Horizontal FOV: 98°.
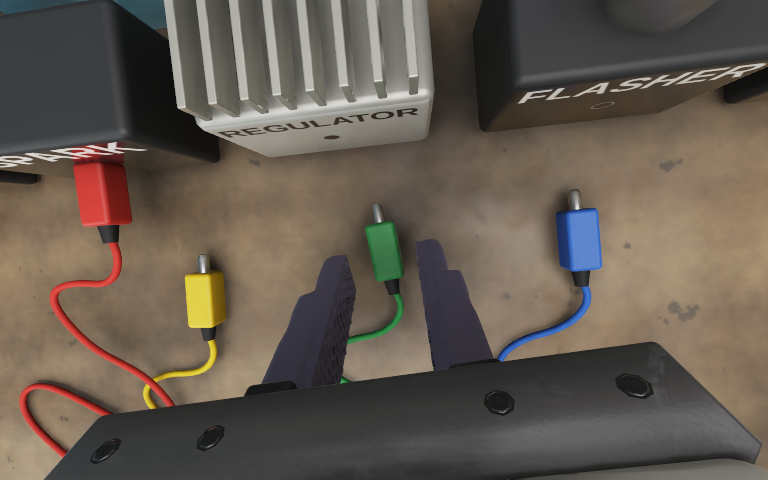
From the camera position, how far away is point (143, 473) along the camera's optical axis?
0.183ft

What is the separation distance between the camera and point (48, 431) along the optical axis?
0.654ft

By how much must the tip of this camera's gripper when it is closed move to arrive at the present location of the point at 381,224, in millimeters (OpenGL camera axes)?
(-2, 19, -6)

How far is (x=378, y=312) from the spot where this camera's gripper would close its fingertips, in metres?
0.04

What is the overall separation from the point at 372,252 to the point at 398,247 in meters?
0.01

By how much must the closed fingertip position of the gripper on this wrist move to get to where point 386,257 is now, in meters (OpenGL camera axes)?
(0.001, 0.004, -0.007)

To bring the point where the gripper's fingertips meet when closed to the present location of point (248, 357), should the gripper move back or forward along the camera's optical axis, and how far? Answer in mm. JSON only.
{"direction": "forward", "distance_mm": 32}

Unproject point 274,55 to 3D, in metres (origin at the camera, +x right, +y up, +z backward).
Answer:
(-0.032, 0.054, -0.097)

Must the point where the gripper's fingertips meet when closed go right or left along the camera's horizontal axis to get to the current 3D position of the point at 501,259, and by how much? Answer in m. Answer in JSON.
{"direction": "right", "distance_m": 0.058}

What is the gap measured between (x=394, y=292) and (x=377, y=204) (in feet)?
0.14

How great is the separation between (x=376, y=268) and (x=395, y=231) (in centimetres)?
2.0

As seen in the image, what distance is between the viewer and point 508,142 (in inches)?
6.43

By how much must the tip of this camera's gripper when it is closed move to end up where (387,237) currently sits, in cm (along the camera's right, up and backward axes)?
(0.1, 1.3, -0.6)

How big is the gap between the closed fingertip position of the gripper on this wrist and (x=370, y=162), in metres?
0.06

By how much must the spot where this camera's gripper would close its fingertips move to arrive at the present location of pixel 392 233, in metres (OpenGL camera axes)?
(0.004, 0.015, -0.006)

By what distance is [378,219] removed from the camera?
0.16 m

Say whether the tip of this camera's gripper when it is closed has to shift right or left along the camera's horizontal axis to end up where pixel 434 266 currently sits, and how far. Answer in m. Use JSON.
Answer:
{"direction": "right", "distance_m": 0.018}

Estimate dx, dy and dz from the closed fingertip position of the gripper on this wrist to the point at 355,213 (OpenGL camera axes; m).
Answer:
(-0.015, 0.026, -0.021)

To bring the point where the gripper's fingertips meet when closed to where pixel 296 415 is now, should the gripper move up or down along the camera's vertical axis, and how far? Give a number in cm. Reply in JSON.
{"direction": "down", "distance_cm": 1.9}

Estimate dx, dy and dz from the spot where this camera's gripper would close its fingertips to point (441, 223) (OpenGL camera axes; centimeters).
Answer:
(2.9, 2.0, -1.7)
